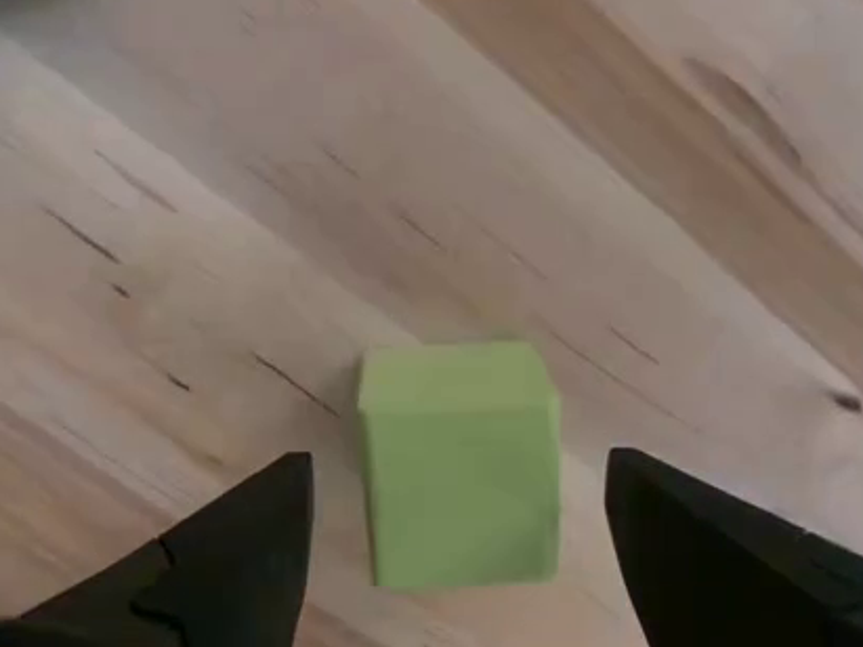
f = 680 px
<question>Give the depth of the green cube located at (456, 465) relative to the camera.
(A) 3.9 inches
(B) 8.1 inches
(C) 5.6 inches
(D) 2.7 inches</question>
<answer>A</answer>
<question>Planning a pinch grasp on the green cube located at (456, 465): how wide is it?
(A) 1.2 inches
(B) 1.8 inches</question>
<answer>A</answer>
